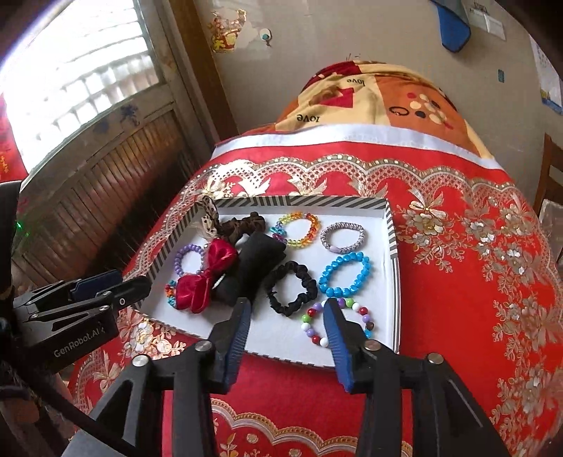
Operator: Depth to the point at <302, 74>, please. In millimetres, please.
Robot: Around 542 millimetres
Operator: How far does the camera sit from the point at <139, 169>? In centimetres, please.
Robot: Around 48 centimetres
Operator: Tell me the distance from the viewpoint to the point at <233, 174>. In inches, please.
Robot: Around 17 inches
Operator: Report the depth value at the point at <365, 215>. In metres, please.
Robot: Around 0.30 metres
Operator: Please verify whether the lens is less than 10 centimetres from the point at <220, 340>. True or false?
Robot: True
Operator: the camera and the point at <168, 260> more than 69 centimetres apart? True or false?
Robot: False
